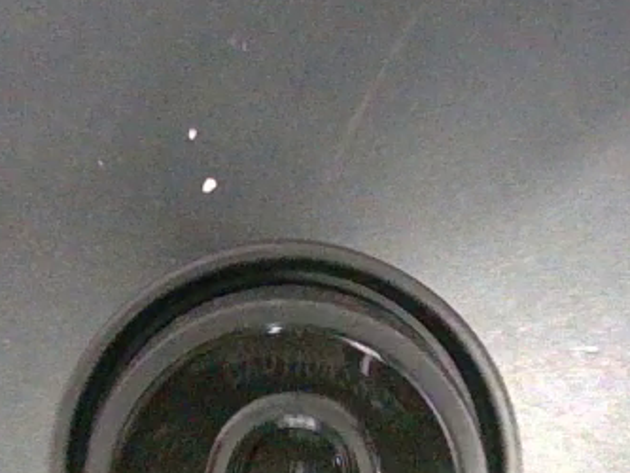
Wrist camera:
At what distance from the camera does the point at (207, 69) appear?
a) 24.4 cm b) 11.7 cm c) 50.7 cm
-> a
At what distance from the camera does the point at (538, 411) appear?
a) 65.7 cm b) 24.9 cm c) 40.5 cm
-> b
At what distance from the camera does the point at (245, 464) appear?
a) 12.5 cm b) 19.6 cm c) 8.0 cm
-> a
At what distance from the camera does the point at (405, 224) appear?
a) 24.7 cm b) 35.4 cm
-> a
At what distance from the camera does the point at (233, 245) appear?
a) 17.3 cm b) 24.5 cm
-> b
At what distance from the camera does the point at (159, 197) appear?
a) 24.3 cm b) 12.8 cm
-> a
